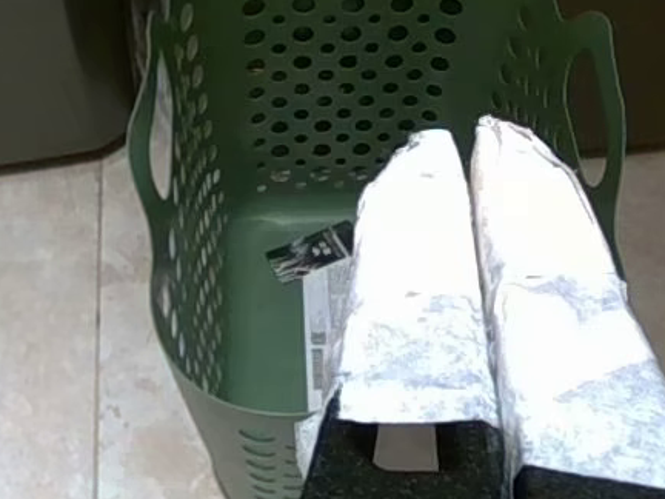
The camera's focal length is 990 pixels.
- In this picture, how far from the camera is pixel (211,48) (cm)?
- That's 77.4 centimeters.
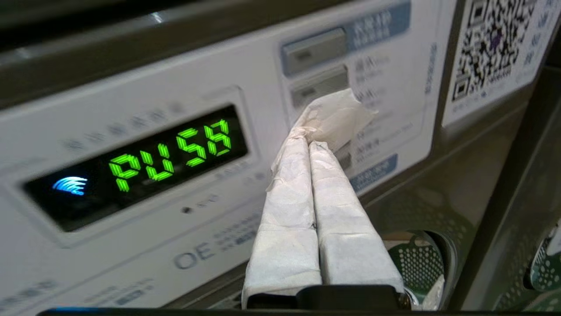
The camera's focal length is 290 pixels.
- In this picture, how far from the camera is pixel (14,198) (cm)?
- That's 8.5 centimeters.
